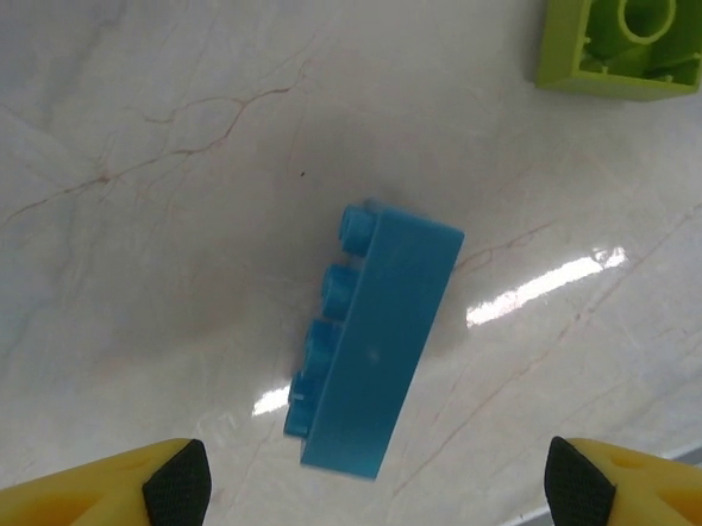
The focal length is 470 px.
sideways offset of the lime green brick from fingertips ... 5.3 cm to the right.
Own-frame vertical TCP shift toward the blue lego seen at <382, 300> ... Up.
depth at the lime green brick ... 10.9 cm.
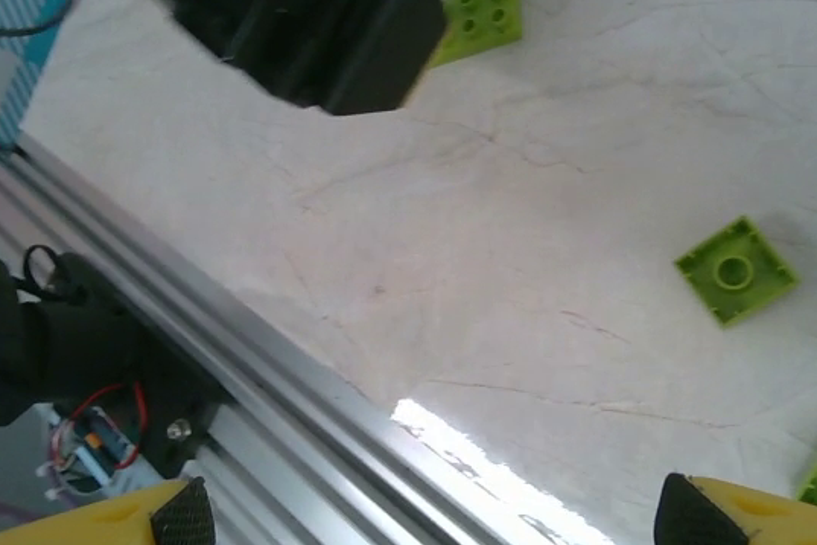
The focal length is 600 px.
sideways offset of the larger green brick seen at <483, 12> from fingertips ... 2.7 cm to the right.
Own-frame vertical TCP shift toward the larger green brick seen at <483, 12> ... Up.
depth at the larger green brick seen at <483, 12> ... 30.3 cm.
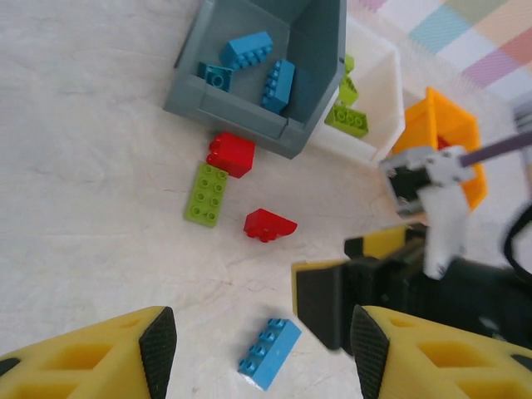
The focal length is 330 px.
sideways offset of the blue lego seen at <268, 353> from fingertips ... 0.7 cm to the right.
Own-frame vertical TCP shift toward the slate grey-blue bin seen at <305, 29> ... Up.
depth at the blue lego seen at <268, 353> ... 29.7 cm.
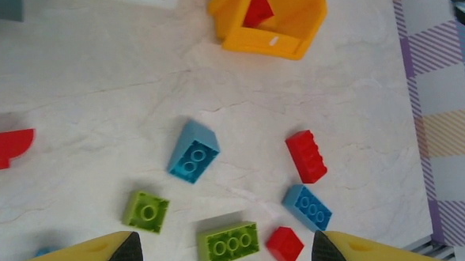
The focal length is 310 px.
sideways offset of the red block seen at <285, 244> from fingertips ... 6.8 cm to the right.
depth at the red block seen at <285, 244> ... 35.2 cm.
